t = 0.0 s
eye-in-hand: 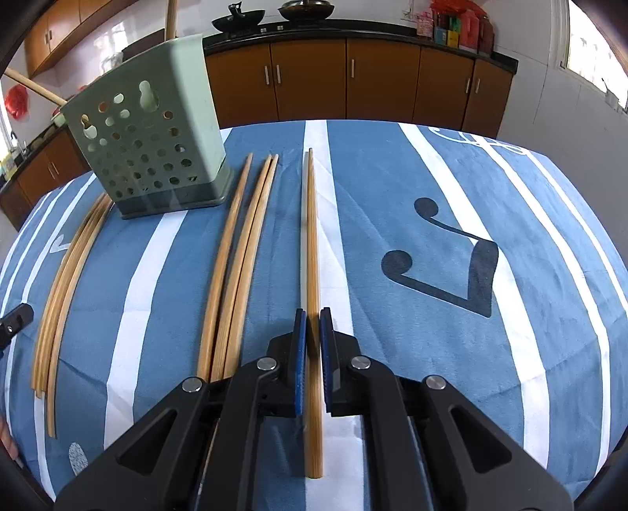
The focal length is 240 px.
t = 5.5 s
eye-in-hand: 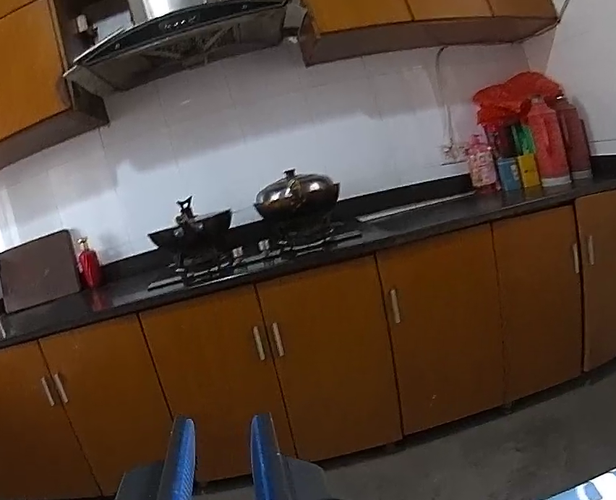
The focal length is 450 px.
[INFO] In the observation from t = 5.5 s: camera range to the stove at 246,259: 143 cm.
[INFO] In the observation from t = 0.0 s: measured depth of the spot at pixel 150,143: 14 cm.
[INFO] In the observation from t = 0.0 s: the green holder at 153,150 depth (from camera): 14 cm.
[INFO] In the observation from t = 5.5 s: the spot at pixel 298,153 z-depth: 185 cm.
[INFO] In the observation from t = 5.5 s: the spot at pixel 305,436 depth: 140 cm.
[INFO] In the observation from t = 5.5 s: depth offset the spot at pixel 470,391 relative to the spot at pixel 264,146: -39 cm.
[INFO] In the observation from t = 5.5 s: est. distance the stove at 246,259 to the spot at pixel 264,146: 61 cm.
